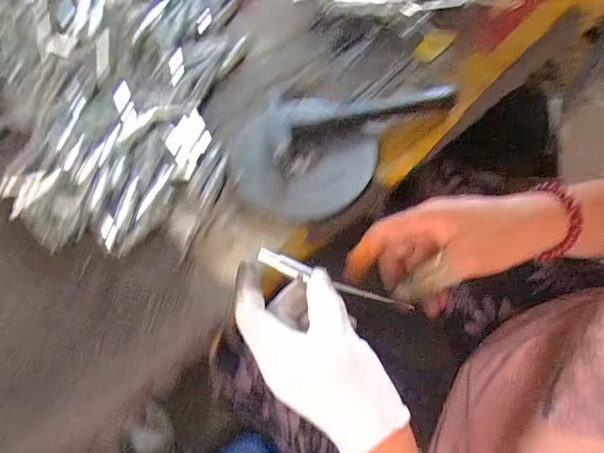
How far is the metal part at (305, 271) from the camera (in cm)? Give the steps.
Edge pixels: (260, 249), (412, 310)
Real size ≈ 12.7 cm
Size in the image = √((412 − 260)² + (310 − 249)²) = 164 px
Focal length ≈ 390 px
Distance = focal length × real size ÷ size in the image = 390 × 12.7 ÷ 164 = 30.2 cm
